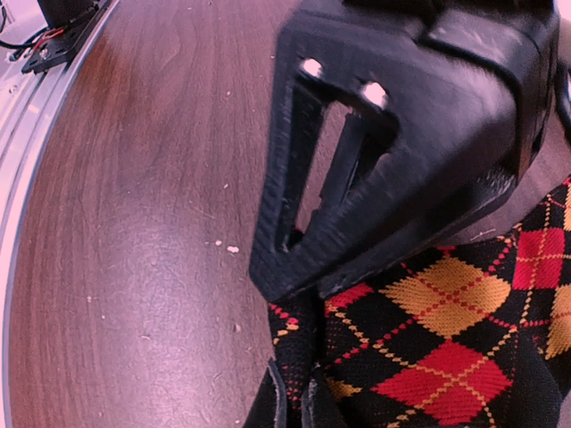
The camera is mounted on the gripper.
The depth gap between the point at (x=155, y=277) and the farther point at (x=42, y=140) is 4.3 centimetres.
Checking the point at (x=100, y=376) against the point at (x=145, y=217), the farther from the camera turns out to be the point at (x=145, y=217).
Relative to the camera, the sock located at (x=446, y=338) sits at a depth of 9.8 centimetres.
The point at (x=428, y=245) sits 8.4 centimetres from the camera.
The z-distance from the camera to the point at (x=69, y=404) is 8.5 centimetres.
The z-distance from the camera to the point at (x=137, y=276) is 11.5 centimetres.
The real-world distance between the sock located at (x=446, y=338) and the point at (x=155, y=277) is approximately 11.9 centimetres.
